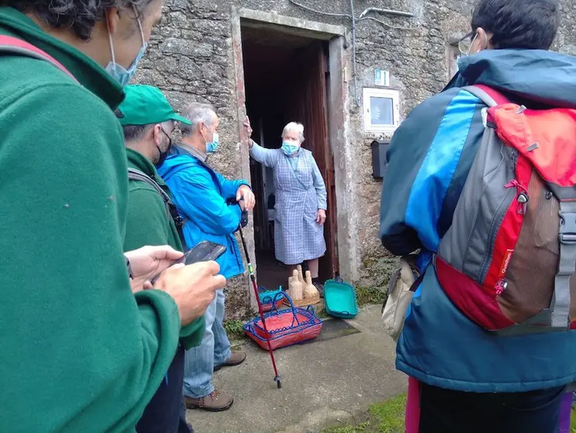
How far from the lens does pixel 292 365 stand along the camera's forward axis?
10.7 ft

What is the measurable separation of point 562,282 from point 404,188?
544mm

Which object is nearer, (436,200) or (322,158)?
(436,200)

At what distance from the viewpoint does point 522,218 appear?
1.14m

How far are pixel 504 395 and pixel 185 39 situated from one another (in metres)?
3.55

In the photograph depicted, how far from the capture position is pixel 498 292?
1.18 metres

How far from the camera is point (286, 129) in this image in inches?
180

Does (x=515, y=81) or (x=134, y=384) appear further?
(x=515, y=81)

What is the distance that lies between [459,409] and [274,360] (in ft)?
6.83

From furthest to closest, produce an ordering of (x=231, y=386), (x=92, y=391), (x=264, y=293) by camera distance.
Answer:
(x=264, y=293)
(x=231, y=386)
(x=92, y=391)

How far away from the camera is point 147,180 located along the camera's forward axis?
1446mm

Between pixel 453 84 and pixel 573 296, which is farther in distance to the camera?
pixel 453 84

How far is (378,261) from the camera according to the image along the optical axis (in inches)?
189

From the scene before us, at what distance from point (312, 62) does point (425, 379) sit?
4.37 m

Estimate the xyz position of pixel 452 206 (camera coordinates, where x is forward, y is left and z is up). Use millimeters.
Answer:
(1317, -550, 35)

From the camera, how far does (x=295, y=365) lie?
3266mm

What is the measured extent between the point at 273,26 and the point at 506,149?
3423 mm

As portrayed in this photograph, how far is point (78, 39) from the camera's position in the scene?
33.3 inches

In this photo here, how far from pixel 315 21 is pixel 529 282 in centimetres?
382

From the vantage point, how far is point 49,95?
576mm

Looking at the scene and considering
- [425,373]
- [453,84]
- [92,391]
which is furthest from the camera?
[453,84]

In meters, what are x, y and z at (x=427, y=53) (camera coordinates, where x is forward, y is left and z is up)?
(4.86, -1.72, 2.00)

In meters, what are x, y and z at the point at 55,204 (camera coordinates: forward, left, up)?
(0.56, 0.33, 0.02)
